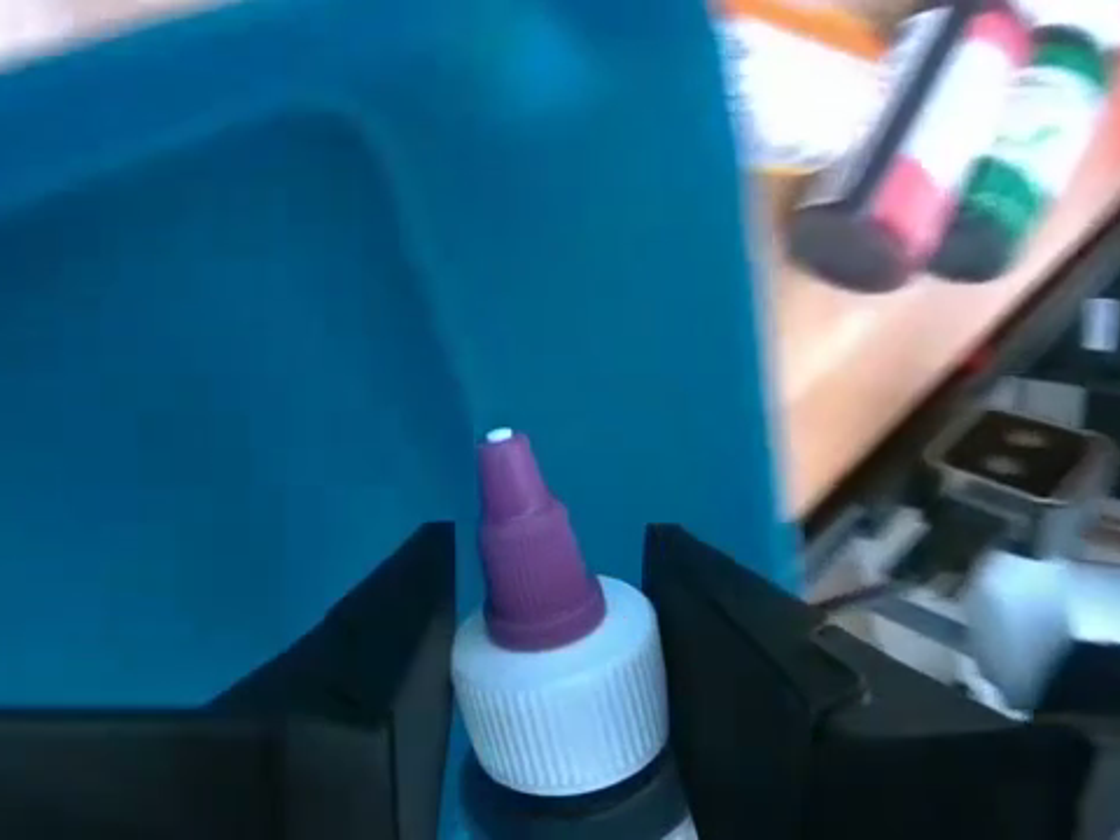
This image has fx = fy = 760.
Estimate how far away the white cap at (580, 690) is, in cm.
8.8
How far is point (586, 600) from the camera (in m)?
0.09
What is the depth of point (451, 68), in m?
0.14
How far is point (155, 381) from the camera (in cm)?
12.2
